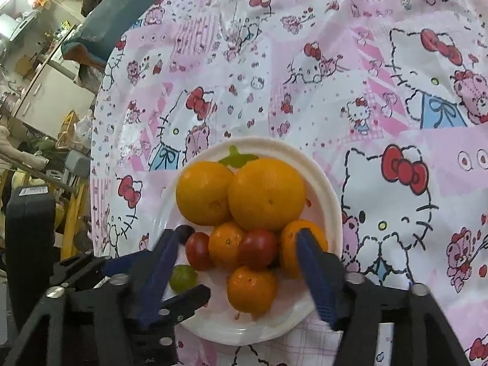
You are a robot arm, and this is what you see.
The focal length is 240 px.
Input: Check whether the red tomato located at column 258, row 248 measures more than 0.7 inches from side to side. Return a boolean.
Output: true
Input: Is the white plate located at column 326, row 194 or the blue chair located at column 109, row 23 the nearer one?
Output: the white plate
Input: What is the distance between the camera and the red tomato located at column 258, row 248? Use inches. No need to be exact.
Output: ~7 inches
